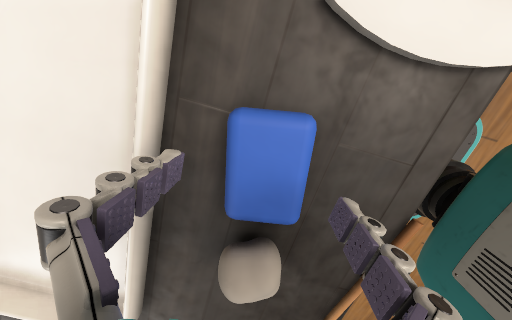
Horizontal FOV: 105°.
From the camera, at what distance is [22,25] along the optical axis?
0.189 m

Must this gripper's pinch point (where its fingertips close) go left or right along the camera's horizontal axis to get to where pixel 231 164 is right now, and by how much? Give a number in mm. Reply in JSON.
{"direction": "left", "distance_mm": 28}

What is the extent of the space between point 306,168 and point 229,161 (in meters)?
0.079

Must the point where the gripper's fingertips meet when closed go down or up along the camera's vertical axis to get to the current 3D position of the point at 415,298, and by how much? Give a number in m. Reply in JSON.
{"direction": "down", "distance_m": 0.035}

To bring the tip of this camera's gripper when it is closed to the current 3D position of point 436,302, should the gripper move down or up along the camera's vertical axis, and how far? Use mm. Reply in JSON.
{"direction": "down", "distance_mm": 34}

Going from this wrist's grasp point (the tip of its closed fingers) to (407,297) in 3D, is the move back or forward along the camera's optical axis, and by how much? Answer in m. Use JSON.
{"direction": "back", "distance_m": 0.062}

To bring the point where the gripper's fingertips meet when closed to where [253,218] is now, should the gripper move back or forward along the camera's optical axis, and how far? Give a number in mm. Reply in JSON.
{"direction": "forward", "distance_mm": 75}

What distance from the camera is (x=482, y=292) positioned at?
11.69 inches

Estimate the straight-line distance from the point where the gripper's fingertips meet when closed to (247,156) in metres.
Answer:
0.055

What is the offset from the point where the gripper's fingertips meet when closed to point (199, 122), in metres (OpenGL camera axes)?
(-0.065, 0.062, -0.070)

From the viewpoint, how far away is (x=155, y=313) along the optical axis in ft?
1.103

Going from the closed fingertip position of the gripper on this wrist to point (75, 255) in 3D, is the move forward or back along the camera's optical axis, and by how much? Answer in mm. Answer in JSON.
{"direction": "back", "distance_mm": 91}

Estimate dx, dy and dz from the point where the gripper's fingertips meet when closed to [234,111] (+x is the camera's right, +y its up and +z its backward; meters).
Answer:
(-0.023, 0.067, -0.041)

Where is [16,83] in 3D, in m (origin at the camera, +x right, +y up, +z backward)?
(-0.252, 0.080, -0.209)

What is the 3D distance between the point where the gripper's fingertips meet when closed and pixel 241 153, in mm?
58

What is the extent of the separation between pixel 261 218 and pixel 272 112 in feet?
0.381

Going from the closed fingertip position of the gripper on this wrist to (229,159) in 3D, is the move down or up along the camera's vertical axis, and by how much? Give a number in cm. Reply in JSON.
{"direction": "up", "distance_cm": 2.1}

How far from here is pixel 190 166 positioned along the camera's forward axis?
0.237m

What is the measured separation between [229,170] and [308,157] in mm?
82

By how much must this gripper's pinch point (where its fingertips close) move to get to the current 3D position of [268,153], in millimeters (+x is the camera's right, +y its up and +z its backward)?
(10, 27, -47)
